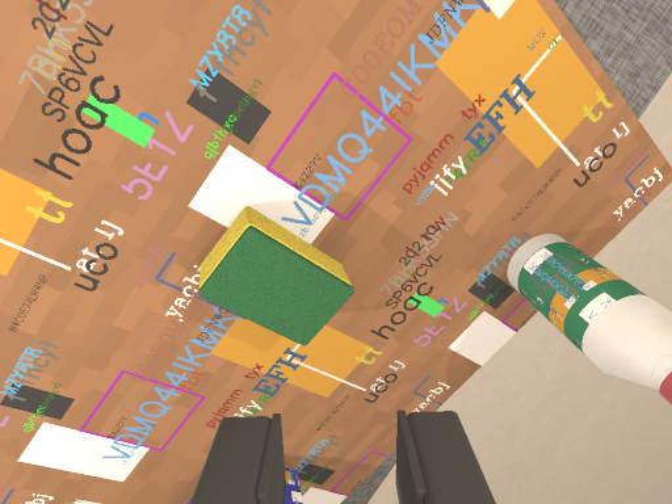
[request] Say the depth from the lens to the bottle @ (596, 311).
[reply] Approximately 28.4 cm.
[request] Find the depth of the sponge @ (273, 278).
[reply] Approximately 27.1 cm.
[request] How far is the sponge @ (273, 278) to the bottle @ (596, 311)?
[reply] Approximately 21.4 cm.
